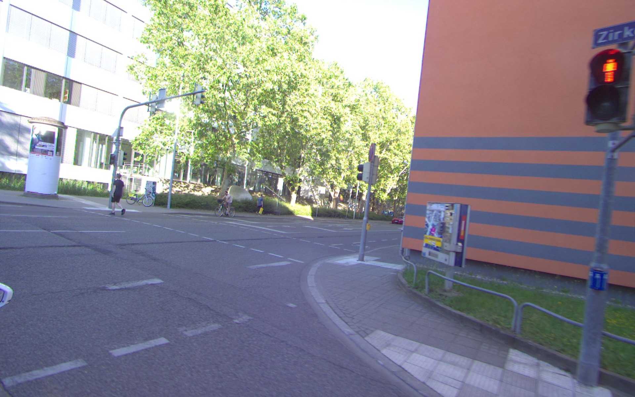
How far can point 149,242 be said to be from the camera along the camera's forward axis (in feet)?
28.8

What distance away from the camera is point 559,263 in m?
6.91

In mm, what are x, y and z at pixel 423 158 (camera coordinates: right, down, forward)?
(2707, -1211, 8414)

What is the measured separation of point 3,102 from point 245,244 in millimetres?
26094

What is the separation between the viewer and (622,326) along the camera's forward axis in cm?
463

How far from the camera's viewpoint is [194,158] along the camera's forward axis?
2464 cm

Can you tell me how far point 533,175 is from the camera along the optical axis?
23.6ft

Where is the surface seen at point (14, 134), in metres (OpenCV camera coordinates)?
(-23.01, -5.32, 24.64)

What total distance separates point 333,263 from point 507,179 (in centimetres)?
483

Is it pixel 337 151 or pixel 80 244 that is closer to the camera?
pixel 80 244

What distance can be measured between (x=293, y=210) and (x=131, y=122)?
17.9 m

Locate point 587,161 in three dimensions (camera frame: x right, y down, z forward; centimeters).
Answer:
(555, -90, 673)

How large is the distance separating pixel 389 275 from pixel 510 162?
375 centimetres

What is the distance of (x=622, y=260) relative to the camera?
249 inches

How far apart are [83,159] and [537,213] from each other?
3467cm

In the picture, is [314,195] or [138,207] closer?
[138,207]

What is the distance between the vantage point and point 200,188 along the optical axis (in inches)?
1334

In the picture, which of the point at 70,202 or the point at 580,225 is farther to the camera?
the point at 70,202

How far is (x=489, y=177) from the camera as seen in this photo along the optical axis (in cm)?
764

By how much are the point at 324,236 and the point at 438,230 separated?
11347 millimetres

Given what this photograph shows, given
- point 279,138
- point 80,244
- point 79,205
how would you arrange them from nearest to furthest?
point 80,244 → point 79,205 → point 279,138

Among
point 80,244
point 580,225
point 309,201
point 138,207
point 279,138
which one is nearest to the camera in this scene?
point 580,225

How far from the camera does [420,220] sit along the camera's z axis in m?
8.39
